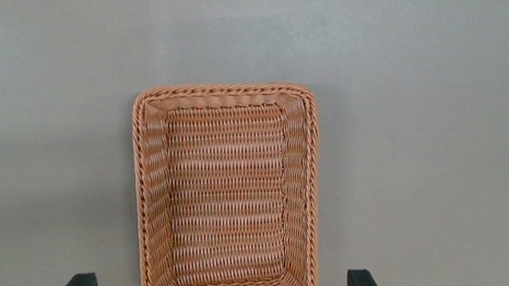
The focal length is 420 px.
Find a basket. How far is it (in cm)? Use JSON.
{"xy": [225, 153], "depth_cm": 61.4}
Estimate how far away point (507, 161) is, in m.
0.64
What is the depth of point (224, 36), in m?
0.59
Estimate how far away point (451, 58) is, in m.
0.62
